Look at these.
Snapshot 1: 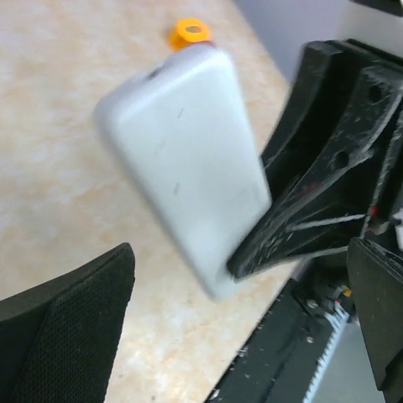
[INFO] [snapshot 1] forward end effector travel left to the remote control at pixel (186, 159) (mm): 22
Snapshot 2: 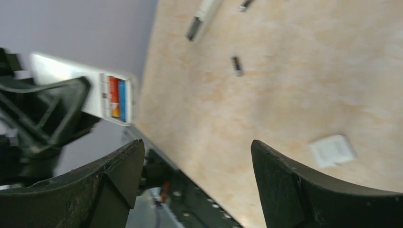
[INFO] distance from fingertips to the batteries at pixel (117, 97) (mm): 99
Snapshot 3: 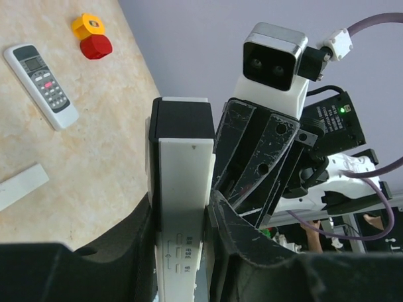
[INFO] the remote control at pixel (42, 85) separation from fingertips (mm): 373
